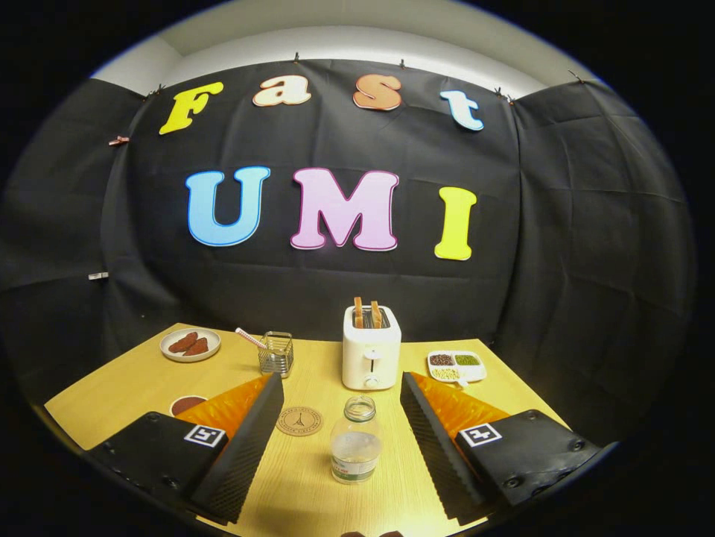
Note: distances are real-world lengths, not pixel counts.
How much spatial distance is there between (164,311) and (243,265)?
0.493 meters

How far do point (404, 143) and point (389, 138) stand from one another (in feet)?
0.182

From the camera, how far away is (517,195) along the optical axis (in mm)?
841

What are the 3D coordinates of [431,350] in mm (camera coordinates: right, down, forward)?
(237, 293, 709)

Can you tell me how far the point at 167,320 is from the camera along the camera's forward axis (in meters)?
0.805

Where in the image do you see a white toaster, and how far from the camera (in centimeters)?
[371,357], 46.2 centimeters

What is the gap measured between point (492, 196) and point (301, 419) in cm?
103.4

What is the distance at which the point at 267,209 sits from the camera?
75.4 centimetres

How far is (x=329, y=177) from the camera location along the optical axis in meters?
0.760

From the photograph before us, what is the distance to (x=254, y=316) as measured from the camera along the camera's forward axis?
0.810 meters

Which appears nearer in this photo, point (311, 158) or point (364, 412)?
point (364, 412)

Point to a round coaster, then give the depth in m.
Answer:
[301,421], 0.368 m

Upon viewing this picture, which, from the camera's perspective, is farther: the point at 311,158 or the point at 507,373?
the point at 311,158

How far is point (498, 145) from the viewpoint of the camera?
79.9 centimetres

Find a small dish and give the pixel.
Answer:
(188, 405)

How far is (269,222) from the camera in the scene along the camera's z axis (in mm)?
760

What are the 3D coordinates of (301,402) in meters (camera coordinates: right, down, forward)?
(-0.116, 0.323, 0.432)

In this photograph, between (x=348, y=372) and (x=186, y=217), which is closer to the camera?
(x=348, y=372)

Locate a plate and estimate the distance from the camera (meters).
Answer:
[190,344], 0.569 meters

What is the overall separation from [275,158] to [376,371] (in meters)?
0.805

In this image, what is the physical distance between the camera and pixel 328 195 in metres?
0.766

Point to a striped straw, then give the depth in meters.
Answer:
(250, 338), 0.520 meters

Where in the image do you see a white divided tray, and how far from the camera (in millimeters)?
(456,365), 578 millimeters
